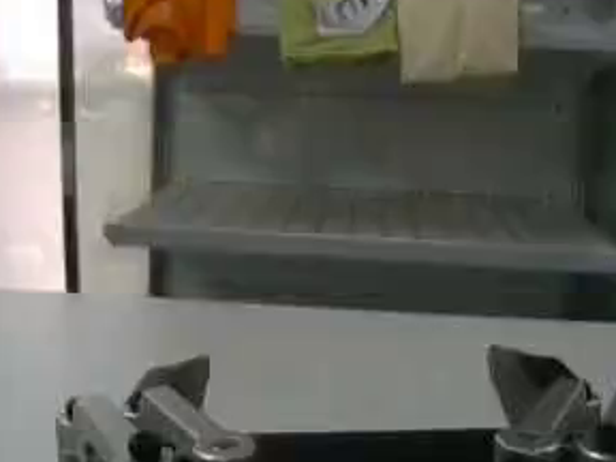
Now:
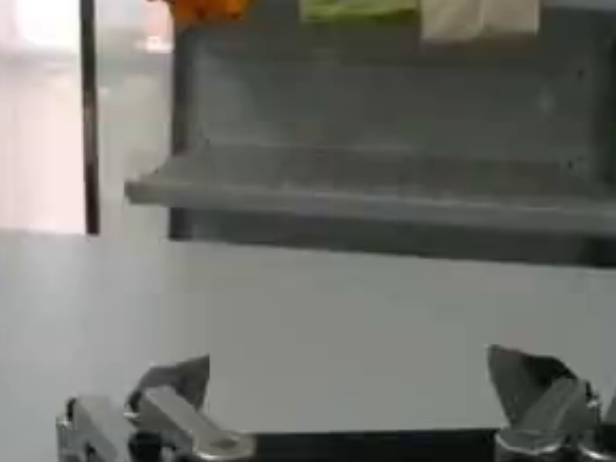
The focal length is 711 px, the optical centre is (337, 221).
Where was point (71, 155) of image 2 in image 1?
[49, 190]
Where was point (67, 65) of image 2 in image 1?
[46, 99]
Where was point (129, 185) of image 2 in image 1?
[108, 226]
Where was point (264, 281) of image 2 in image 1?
[246, 341]
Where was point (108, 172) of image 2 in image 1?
[86, 211]
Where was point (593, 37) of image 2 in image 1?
[571, 73]
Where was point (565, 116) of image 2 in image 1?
[545, 150]
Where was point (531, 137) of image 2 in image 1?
[511, 172]
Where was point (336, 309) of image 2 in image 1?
[321, 372]
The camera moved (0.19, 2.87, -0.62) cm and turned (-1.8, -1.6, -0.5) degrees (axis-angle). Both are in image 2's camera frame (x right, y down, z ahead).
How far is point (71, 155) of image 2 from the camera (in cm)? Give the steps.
Match in image 1: (49, 190)
Lens distortion: small
Without the rotation = (49, 190) rotated by (1.8, 1.6, 0.5) degrees = (72, 166)
Parallax in y = 166 − 155 = 11 px
Pixels from centre = 166 − 221 = -55 px
Depth = (focal length × move down − pixels from centre × move ahead) / parallax = (711 × 2.87 − (-55) × (-0.62)) / 11 = (2040.57 − 34.1) / 11 = 2006.47 / 11 = 182.4 cm
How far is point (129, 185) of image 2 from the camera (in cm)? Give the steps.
Match in image 1: (108, 226)
Lens distortion: small
Without the rotation = (108, 226) rotated by (1.8, 1.6, 0.5) degrees = (130, 202)
Parallax in y = 202 − 185 = 17 px
Pixels from centre = 202 − 221 = -19 px
Depth = (focal length × move down − pixels from centre × move ahead) / parallax = (711 × 2.87 − (-19) × (-0.62)) / 17 = (2040.57 − 11.78) / 17 = 2028.79 / 17 = 119.3 cm
